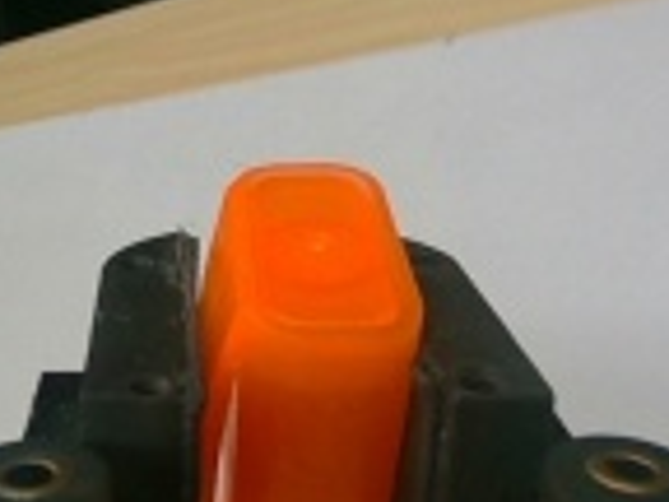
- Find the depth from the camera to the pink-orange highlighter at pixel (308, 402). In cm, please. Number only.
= 8.3
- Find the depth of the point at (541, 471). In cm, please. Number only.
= 7.8
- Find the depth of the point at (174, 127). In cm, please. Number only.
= 43.9
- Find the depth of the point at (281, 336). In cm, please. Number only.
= 8.1
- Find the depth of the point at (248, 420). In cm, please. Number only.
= 8.3
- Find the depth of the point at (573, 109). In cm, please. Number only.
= 33.0
